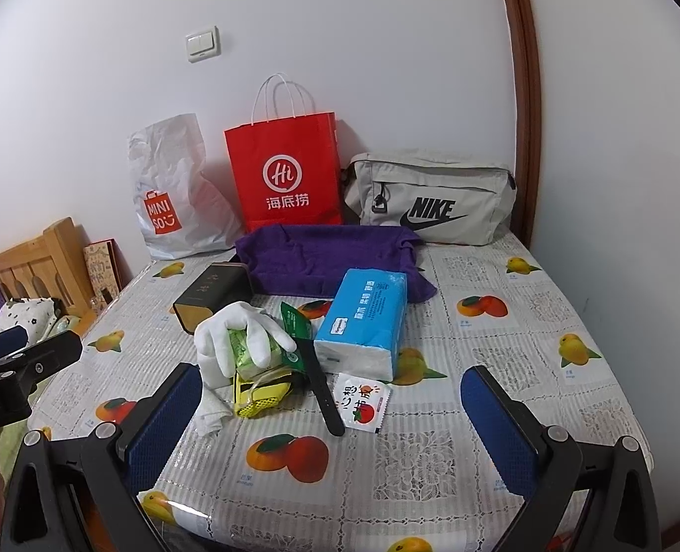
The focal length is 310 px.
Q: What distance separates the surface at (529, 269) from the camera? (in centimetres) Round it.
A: ~51 cm.
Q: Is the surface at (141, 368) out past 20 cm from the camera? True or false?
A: True.
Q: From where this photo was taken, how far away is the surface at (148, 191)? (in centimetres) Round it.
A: ~55 cm.
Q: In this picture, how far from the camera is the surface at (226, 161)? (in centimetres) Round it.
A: ~72 cm.
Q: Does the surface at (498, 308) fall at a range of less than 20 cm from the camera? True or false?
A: False.
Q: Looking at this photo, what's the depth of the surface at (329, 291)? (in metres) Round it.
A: ~0.49 m.
